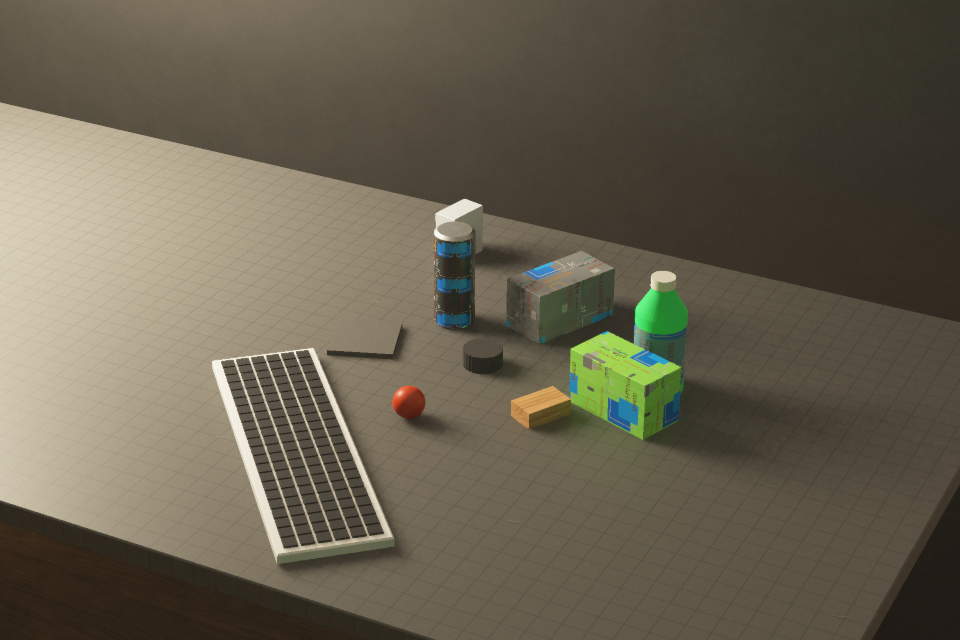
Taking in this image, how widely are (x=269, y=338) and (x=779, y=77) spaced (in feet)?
2.676

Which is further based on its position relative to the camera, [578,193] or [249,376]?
[578,193]

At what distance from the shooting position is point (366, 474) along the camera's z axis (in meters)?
2.437

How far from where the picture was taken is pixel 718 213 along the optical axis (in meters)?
3.122

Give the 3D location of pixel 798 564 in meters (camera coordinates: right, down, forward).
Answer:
(0.345, 0.265, 2.312)

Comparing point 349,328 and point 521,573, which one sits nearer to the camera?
point 521,573

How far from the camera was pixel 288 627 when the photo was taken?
3.735 meters

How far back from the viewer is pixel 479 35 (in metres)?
3.178

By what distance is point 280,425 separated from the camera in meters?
2.523

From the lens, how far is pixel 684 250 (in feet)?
10.422

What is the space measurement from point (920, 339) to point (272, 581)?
955 mm

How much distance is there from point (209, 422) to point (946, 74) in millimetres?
1098

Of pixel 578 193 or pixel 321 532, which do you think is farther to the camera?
pixel 578 193

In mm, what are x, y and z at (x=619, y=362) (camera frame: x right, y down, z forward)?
(166, 51, 2542)

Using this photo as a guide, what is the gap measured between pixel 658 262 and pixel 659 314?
0.380m

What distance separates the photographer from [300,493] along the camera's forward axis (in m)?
2.397

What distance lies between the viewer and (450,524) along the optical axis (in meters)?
2.374
